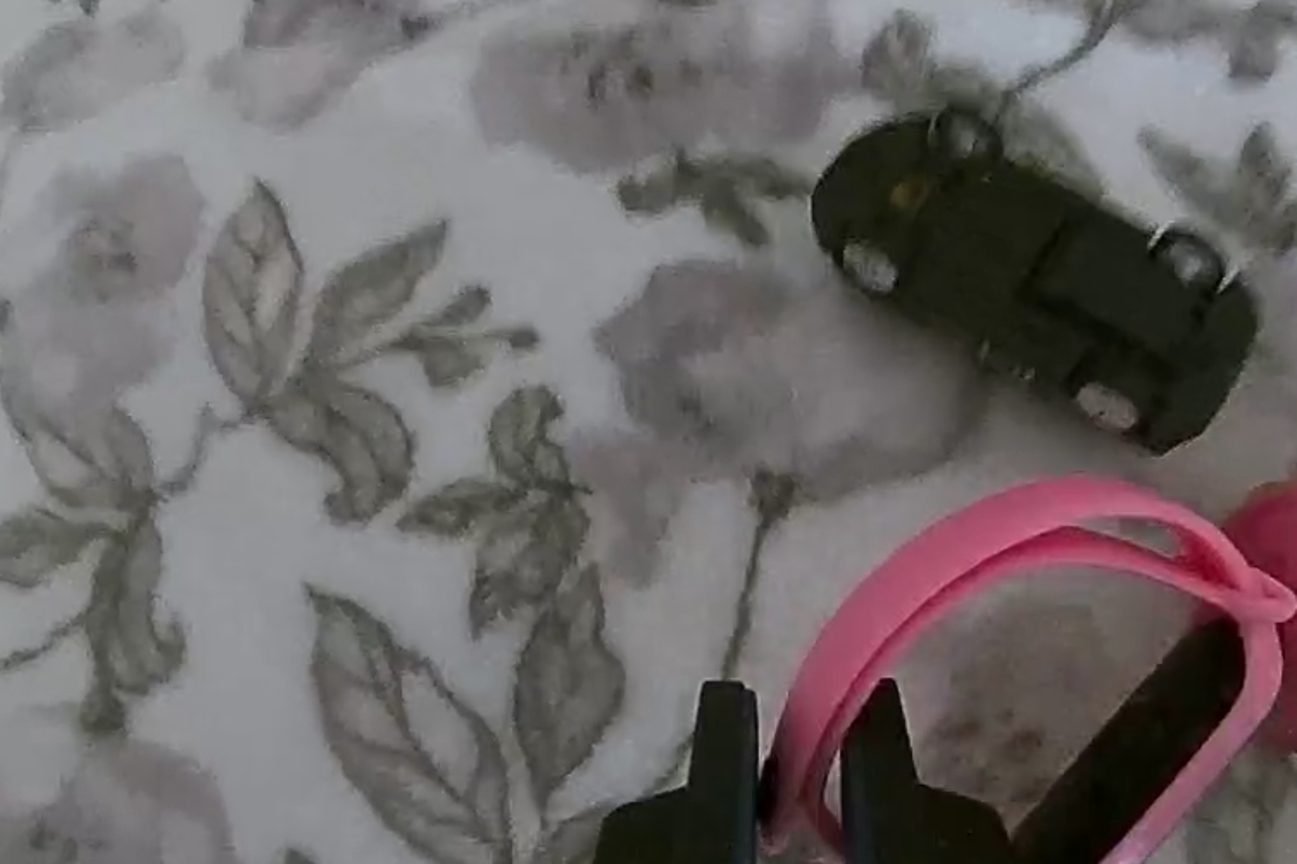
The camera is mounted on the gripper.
[INFO] the black toy car overall length: 75 mm.
[INFO] the floral cloth distance from viewpoint: 195 mm.
[INFO] larger camera distance the pink strap or the black toy car: The black toy car.
